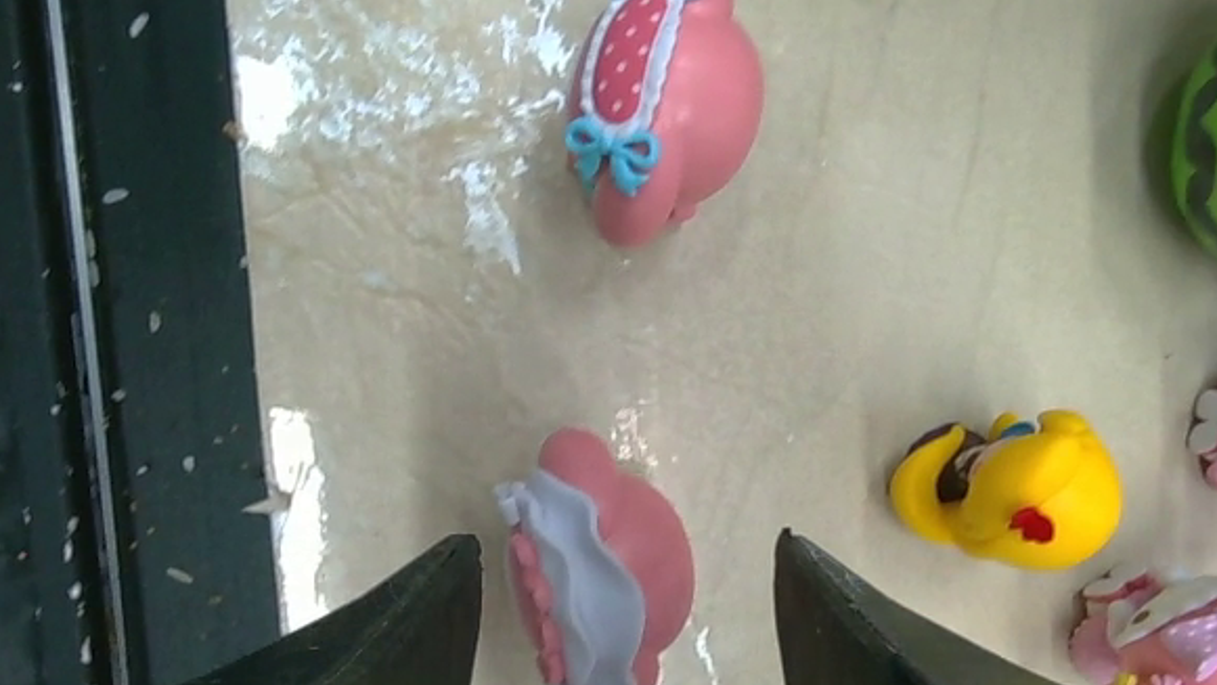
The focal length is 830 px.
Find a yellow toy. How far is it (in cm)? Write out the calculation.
Position in the image: (1027, 497)
Endpoints: (891, 490), (1121, 490)
Span in pixels = 1121 - 891 = 230 px
Physical span: about 5.2 cm
Distance = focal length * physical span / span in pixels = 830 * 5.2 / 230 = 18.8 cm
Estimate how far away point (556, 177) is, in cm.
20.0
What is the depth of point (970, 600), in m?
0.231
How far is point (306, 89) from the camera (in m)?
0.188
